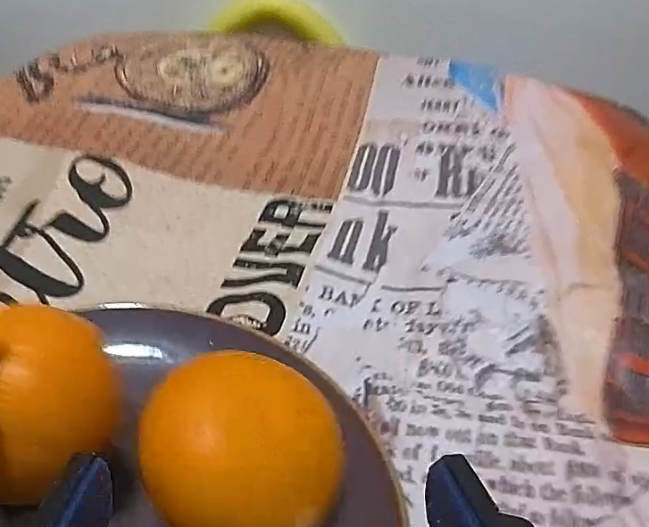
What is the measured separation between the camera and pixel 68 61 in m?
0.429

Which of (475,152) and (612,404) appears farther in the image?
(475,152)

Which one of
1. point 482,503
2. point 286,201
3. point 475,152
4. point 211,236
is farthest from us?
point 475,152

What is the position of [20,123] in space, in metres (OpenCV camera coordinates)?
(-0.234, -0.117, 0.378)

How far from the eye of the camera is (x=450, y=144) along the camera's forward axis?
381 millimetres

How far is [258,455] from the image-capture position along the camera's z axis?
145 mm

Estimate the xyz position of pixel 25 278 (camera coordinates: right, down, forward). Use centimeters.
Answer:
(-16.1, 0.5, 26.8)

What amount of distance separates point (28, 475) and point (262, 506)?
70 millimetres

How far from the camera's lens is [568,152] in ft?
1.171

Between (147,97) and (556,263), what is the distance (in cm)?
32.2

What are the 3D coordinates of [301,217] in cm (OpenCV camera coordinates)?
(-1.4, -2.8, 33.2)

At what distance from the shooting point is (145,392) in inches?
7.92

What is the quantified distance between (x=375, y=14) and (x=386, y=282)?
3.255ft

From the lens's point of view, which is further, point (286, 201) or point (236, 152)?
point (236, 152)

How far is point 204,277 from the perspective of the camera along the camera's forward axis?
0.944ft

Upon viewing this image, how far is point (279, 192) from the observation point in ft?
1.155

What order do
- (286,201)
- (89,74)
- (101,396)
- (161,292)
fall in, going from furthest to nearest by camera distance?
(89,74) > (286,201) > (161,292) > (101,396)

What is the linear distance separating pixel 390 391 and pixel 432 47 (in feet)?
3.530

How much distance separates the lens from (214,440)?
0.480 feet

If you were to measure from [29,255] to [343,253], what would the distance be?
0.588 ft

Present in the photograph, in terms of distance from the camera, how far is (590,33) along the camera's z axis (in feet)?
3.450

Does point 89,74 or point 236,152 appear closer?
point 236,152

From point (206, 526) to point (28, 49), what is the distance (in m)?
1.440
